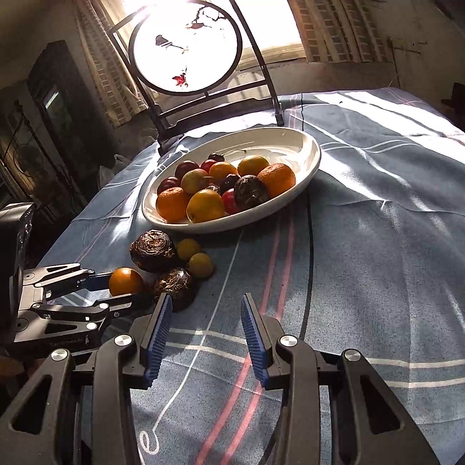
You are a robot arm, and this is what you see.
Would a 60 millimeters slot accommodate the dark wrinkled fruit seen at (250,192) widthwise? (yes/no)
yes
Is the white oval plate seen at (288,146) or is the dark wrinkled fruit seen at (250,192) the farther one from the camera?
white oval plate
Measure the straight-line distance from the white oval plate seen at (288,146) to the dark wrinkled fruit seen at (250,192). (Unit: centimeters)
16.6
